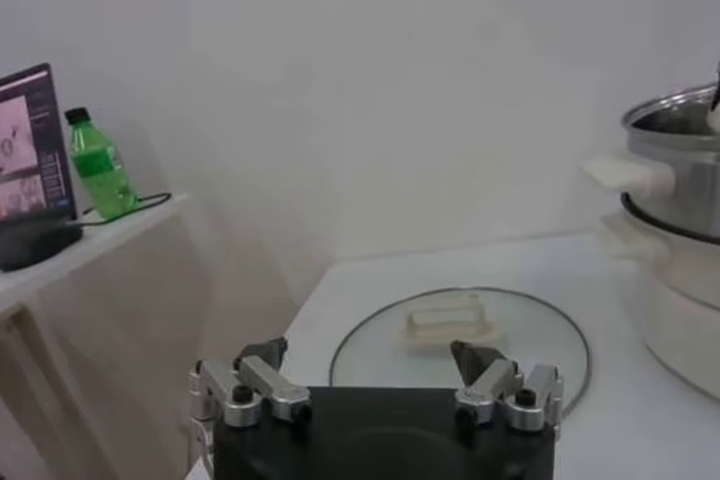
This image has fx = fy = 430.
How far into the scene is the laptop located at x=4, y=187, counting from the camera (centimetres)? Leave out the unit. 75.2
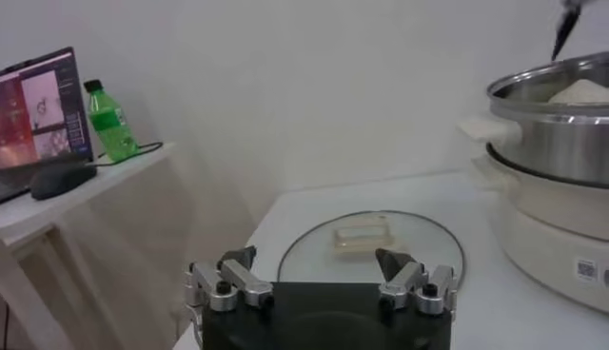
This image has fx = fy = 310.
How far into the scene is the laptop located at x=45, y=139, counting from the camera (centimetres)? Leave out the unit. 73.9
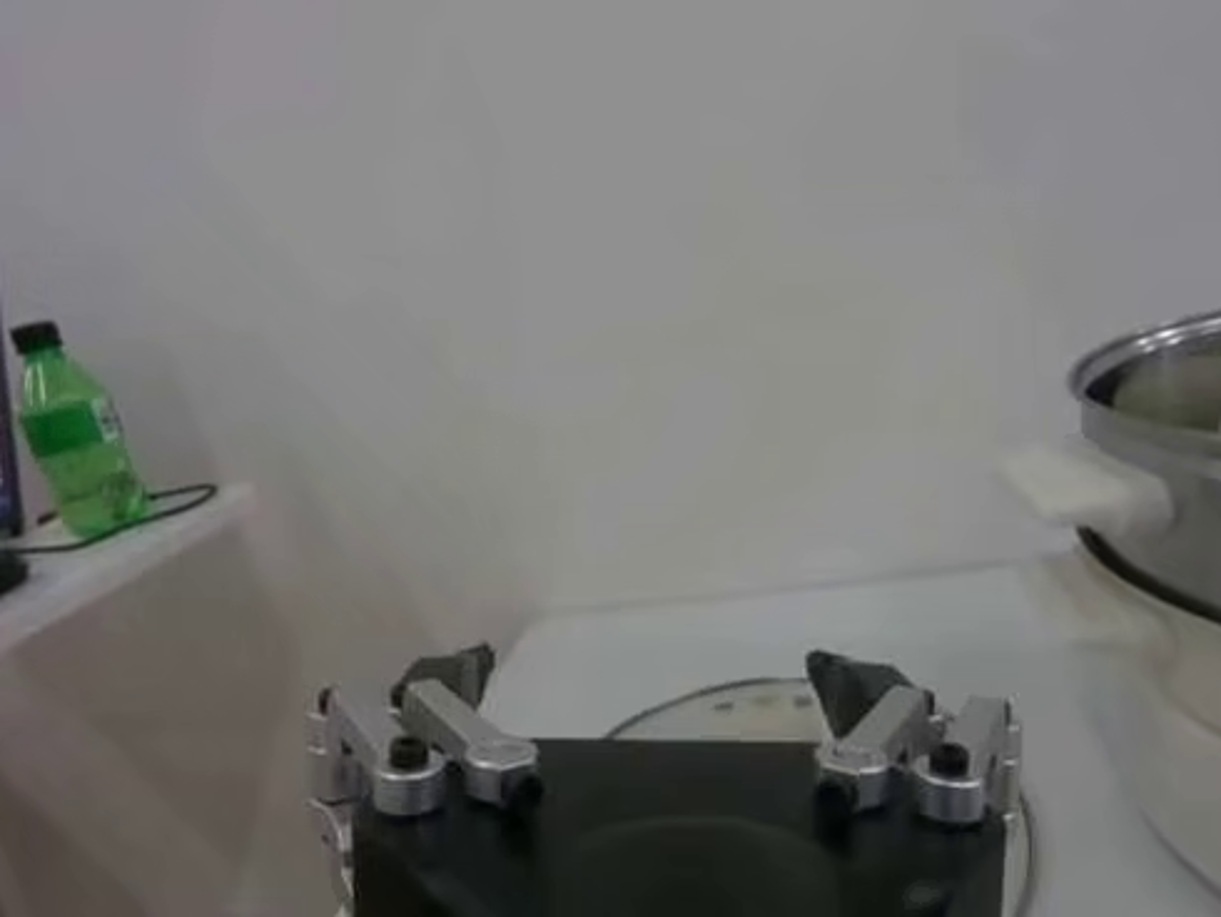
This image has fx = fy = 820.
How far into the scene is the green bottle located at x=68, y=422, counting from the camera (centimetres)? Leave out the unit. 61.1
